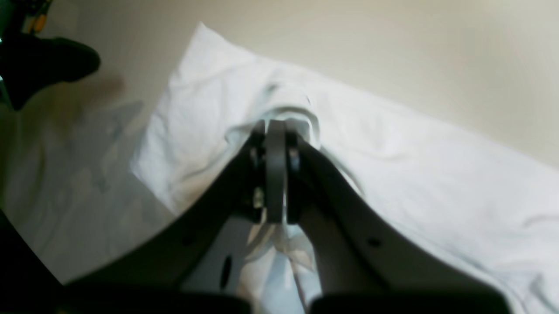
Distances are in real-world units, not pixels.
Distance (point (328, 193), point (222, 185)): 3 centimeters
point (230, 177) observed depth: 8 centimeters
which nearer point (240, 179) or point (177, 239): point (177, 239)
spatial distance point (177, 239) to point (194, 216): 1 centimeter
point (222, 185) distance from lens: 8 centimeters
